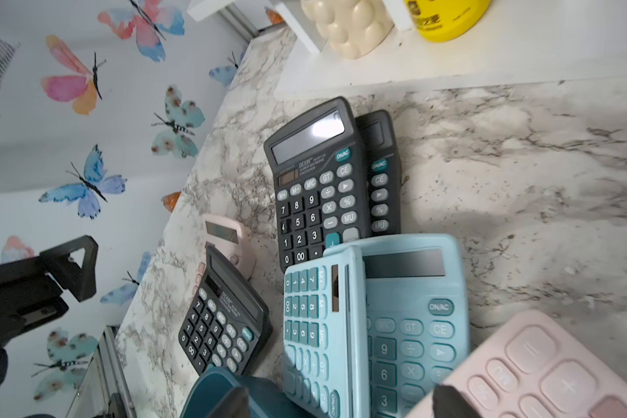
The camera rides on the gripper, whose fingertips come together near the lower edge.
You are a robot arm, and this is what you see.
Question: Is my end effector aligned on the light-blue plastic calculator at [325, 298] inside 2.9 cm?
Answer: No

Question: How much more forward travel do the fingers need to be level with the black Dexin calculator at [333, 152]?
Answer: 218 mm

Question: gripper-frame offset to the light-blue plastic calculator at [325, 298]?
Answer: 9 mm to the left / 52 mm down / 124 mm forward

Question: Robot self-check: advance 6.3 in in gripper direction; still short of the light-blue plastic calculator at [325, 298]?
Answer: No

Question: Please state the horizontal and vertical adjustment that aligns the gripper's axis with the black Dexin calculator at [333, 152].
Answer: 3 mm to the left / 36 mm up

